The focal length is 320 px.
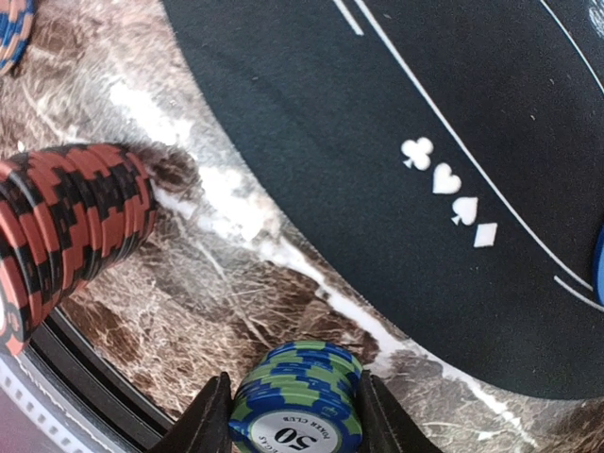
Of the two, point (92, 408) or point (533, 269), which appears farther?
point (92, 408)

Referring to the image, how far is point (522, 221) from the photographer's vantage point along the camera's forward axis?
82 mm

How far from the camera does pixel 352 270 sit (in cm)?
9.2

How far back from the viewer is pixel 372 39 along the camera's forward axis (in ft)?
0.24

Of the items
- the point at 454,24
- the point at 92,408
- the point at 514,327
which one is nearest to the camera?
the point at 454,24

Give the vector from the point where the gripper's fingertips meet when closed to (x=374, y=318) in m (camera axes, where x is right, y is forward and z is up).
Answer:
(0.025, 0.003, 0.023)

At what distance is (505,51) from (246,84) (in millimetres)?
75

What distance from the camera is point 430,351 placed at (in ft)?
0.32

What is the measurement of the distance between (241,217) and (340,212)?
2.8 centimetres

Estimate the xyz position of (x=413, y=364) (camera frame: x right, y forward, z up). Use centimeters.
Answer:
(4.2, 10.0, -4.8)

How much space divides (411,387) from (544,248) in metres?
0.07

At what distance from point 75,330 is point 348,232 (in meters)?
0.12

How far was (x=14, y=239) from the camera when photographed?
0.152 feet

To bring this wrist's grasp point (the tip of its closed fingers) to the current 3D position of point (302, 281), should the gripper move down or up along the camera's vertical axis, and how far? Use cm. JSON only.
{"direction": "up", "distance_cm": 3.6}

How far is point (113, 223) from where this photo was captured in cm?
7.4

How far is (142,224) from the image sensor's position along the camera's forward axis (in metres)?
0.09

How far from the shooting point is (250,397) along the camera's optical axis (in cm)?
8.0

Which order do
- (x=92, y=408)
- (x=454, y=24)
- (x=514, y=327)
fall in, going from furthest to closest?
(x=92, y=408) > (x=514, y=327) > (x=454, y=24)

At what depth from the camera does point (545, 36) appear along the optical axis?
0.07 m

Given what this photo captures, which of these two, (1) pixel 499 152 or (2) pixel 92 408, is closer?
(1) pixel 499 152

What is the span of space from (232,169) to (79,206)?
0.04m

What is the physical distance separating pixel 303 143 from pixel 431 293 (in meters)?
0.06

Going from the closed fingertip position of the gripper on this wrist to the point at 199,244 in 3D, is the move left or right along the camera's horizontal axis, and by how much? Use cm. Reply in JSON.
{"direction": "left", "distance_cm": 2.9}

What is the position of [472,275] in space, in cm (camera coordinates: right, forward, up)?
(5.5, 8.8, -1.5)

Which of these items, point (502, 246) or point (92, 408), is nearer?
point (502, 246)

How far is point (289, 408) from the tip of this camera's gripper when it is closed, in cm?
1.8

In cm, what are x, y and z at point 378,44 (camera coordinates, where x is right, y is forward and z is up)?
(2.3, 7.4, 4.8)
